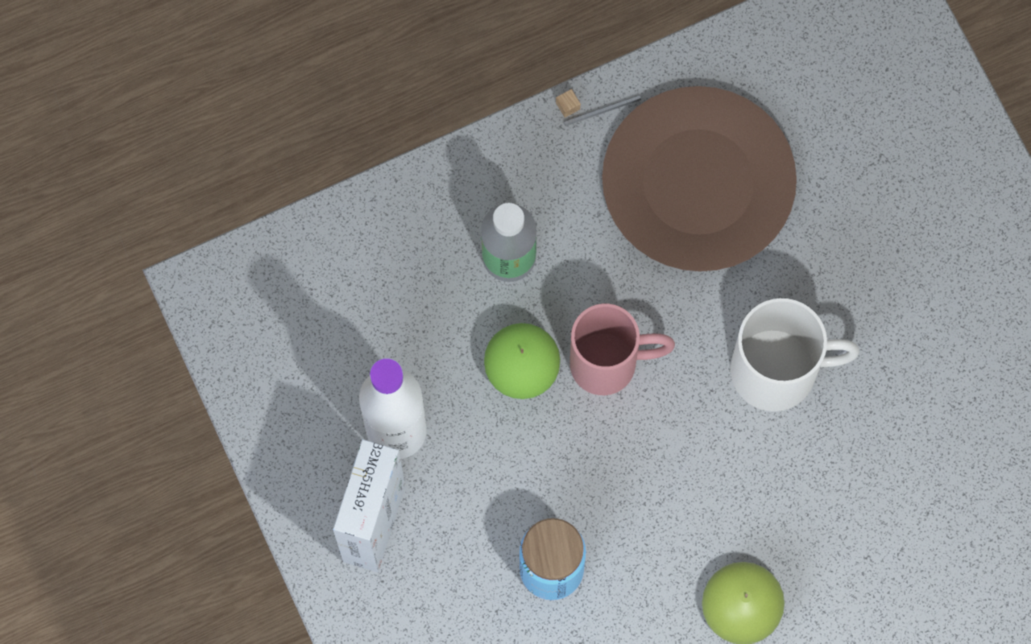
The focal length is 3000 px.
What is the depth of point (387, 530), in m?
2.923
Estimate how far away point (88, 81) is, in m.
3.957
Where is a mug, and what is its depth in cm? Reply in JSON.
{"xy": [782, 354], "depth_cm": 301.0}
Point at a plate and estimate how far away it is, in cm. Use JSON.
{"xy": [699, 179], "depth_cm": 305.8}
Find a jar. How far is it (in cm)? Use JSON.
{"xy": [552, 559], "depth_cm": 284.5}
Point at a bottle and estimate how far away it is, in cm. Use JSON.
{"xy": [508, 242], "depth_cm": 293.1}
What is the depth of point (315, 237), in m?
3.047
